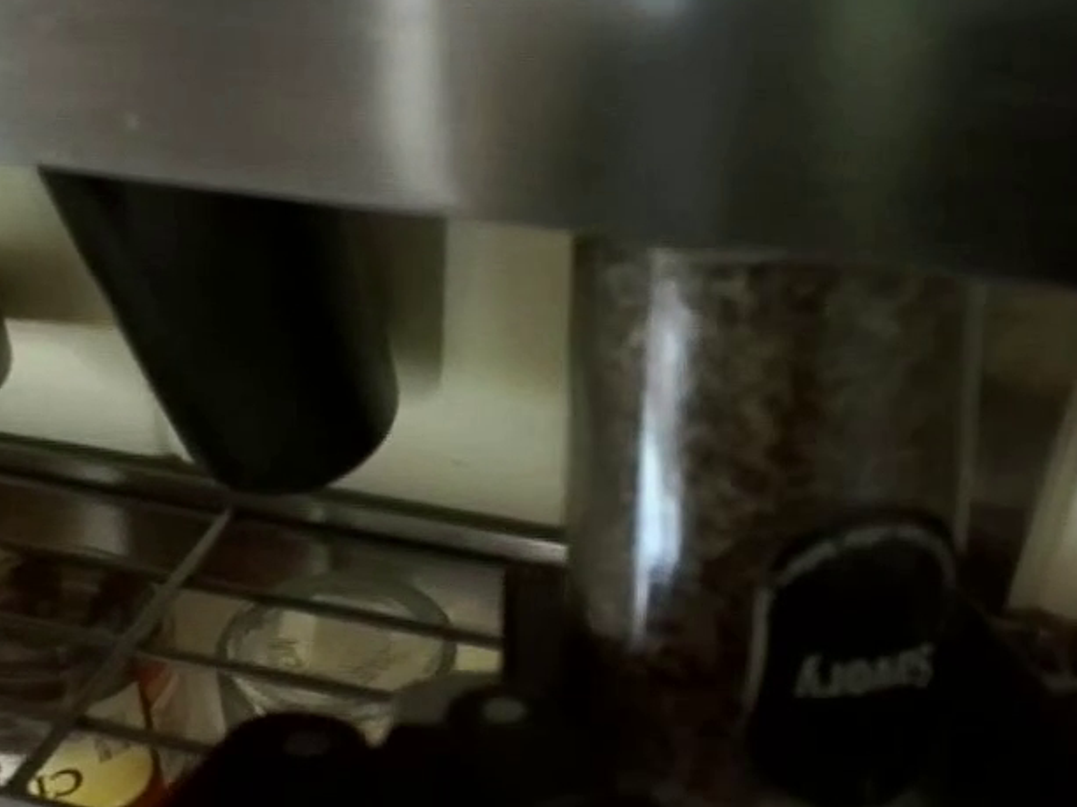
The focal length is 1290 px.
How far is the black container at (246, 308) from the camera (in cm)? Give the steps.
True size ≈ 3.4 cm
Edges: (136, 355), (341, 245)
Size in pixels = √((341 - 136)² + (355 - 245)²) = 233 px
Distance from the camera = focal length × true size / size in pixels = 1290 × 3.4 / 233 = 18.8 cm
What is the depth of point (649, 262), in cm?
12.6
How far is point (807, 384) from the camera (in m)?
0.124
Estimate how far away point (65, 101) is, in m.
0.117
